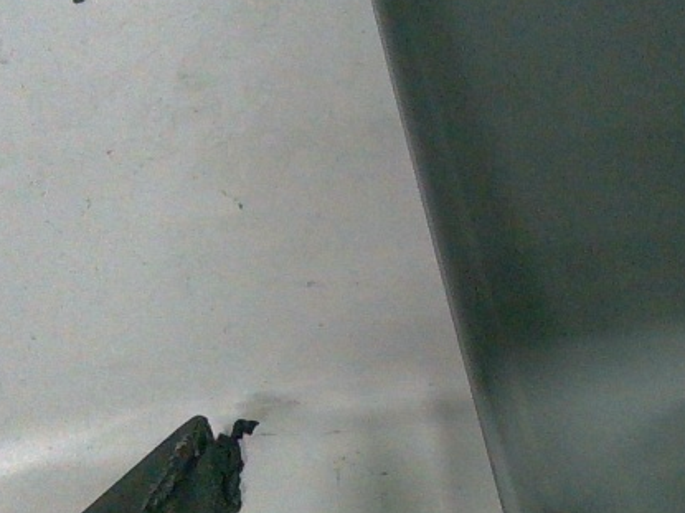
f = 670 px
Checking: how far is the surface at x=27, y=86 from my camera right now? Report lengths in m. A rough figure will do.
0.16 metres
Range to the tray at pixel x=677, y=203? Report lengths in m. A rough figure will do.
0.12 metres
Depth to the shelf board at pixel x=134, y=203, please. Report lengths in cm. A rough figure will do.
14 centimetres
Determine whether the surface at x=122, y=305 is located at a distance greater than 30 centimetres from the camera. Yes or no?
No
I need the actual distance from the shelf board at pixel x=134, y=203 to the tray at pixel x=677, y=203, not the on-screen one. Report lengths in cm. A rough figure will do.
11 centimetres
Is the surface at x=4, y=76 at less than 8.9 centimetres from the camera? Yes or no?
No
